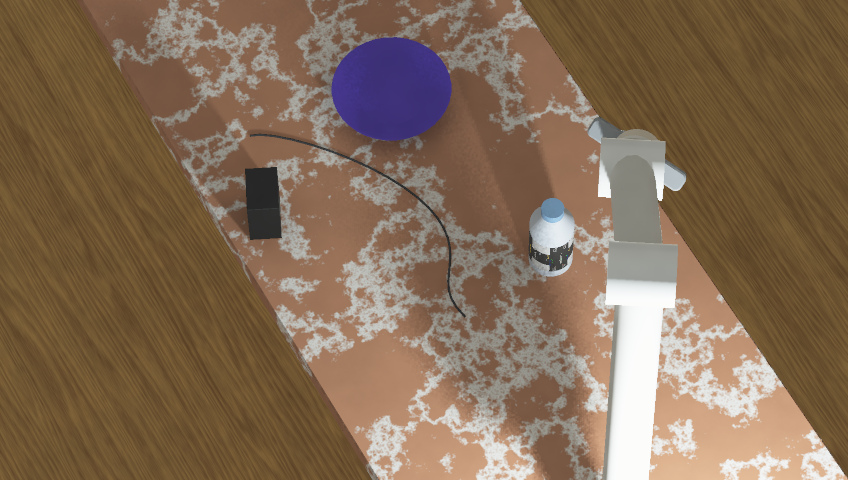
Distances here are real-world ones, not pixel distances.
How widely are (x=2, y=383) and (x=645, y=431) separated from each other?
1645 mm

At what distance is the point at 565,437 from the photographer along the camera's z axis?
464.0 cm

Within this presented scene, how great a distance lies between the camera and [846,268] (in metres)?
5.695

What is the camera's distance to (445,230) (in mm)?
4782

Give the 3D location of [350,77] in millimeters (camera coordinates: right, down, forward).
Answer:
(-100, -221, 4886)

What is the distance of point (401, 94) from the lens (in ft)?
16.014

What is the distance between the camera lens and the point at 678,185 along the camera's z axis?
4.511 metres

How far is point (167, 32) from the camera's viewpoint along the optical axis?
4936 millimetres

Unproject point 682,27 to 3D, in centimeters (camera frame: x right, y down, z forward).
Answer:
(42.6, -35.0, 591.0)

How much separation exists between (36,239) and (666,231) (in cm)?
134.1

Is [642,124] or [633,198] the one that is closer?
[633,198]

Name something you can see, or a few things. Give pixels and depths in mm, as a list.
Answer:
- plate (391,88): 4886 mm

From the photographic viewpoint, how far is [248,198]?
471.6cm

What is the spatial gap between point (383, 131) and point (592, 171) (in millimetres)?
287

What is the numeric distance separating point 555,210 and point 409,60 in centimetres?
38.0

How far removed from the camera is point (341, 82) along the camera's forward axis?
4.876 metres

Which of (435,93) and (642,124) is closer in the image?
(435,93)

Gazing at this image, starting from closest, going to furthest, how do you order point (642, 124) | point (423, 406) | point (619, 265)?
point (619, 265), point (423, 406), point (642, 124)
